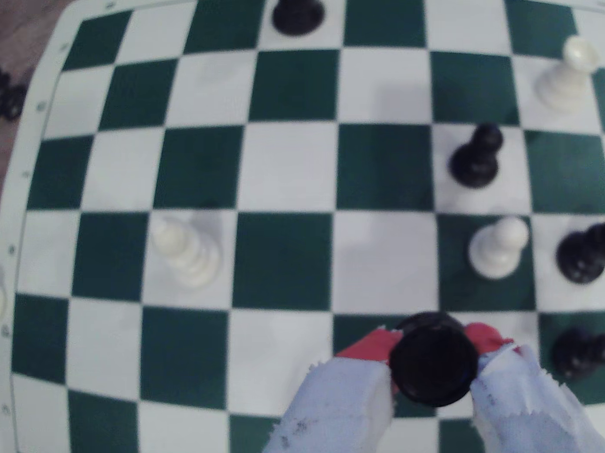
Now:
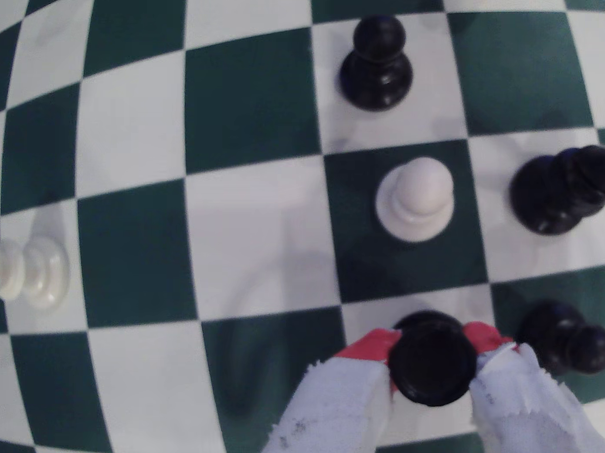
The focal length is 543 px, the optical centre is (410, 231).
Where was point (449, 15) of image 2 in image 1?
[524, 131]
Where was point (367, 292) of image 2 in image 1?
[457, 307]
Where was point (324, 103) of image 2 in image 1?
[439, 178]
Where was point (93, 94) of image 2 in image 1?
[254, 136]
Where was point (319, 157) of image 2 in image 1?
[433, 214]
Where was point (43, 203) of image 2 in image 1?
[202, 208]
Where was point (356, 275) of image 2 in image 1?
[452, 295]
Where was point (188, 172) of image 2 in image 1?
[337, 208]
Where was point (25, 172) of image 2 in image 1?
[183, 182]
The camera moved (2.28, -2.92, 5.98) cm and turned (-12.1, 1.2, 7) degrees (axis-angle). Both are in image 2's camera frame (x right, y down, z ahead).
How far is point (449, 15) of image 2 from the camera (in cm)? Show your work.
Match in image 1: (524, 131)
Lens distortion: too large to triangulate
Depth ≈ 13.6 cm
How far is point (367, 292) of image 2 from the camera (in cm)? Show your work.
Match in image 1: (457, 307)
Lens distortion: small
Without the rotation = (457, 307) rotated by (12.1, -1.2, -7) degrees = (447, 186)
Disparity in y = 186 - 292 = -106 px
Pixels from centre = 186 - 231 = -45 px
Depth = (focal length * move down - pixels from centre * move ahead) / disparity = (543 * (-2.92) - (-45) * 5.98) / (-106) = (-1585.56 - (-269.1)) / (-106) = -1316.46 / (-106) = 12.4 cm
